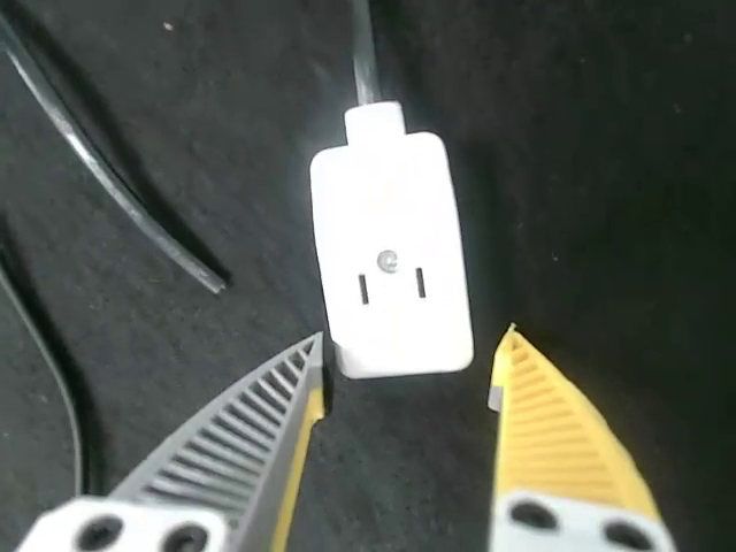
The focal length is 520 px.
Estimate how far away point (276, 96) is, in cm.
13.1
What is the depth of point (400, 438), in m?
0.138
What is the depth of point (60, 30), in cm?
14.2
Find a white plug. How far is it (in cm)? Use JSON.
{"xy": [386, 227], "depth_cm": 10.6}
